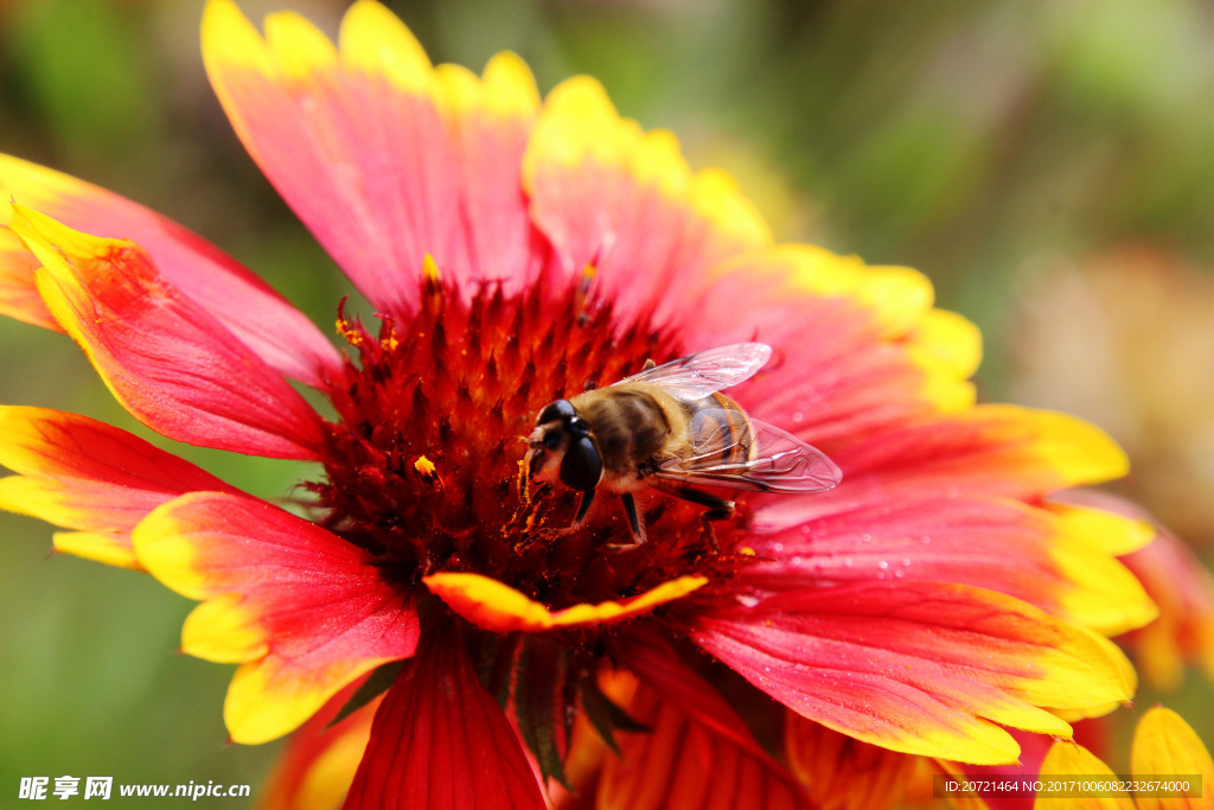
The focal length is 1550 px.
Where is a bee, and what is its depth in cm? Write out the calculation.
Pixel: (672, 440)
Edges: (526, 442), (832, 461)
Size in the image = sqrt((832 - 526)^2 + (461 - 442)^2) = 307 px
True size: about 1.5 cm
Depth = focal length * true size / size in the image = 1550 * 1.5 / 307 = 7.6 cm
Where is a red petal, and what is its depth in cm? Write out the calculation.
Pixel: (917, 665)
Edges: (691, 633), (1128, 688)
Size in the image = sqrt((1128 - 691)^2 + (688 - 633)^2) = 440 px
True size: about 2.0 cm
Depth = focal length * true size / size in the image = 1550 * 2.0 / 440 = 7.0 cm
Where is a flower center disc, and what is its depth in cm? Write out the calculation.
Pixel: (474, 446)
Edges: (340, 330), (719, 566)
Size in the image = sqrt((719 - 340)^2 + (566 - 330)^2) = 446 px
True size: about 2.1 cm
Depth = focal length * true size / size in the image = 1550 * 2.1 / 446 = 7.3 cm
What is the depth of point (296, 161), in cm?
8.5
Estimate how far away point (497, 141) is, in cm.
9.5
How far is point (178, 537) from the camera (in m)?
0.060
